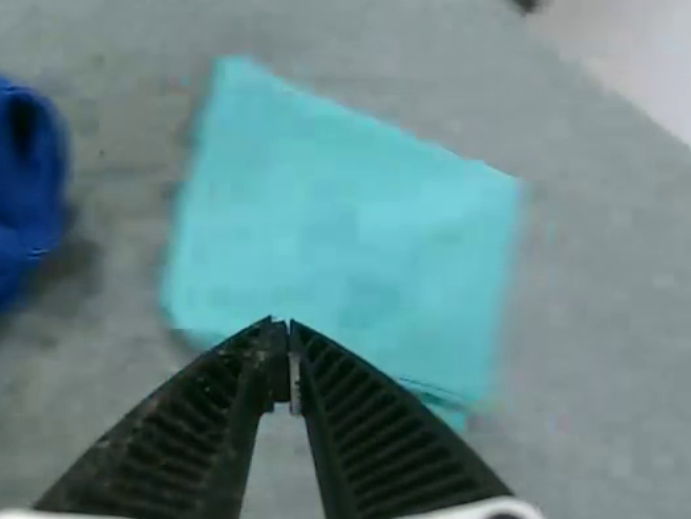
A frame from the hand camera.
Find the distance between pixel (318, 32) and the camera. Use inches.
13.7 inches
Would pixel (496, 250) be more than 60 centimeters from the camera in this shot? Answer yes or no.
no
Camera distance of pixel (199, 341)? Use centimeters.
25.1 centimeters
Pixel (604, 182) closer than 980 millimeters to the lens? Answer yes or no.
yes
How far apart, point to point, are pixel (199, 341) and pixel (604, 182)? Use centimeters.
32.2 centimeters
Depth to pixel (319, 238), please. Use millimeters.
289 millimeters
